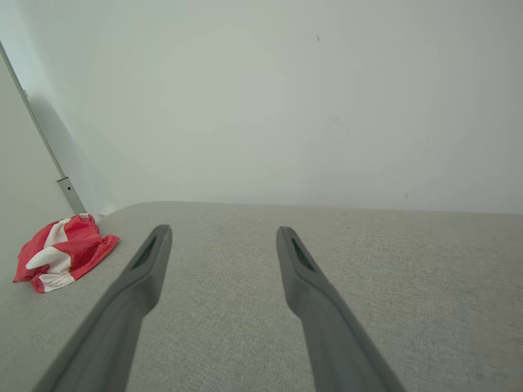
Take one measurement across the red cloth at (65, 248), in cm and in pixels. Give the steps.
Physical size ≈ 12.7 cm
Opposite edges: (28, 280), (95, 224)
Apparent size = √((95 − 28)² + (280 − 224)²) = 87 px
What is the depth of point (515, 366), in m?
0.142
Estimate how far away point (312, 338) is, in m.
0.073
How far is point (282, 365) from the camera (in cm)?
18.1
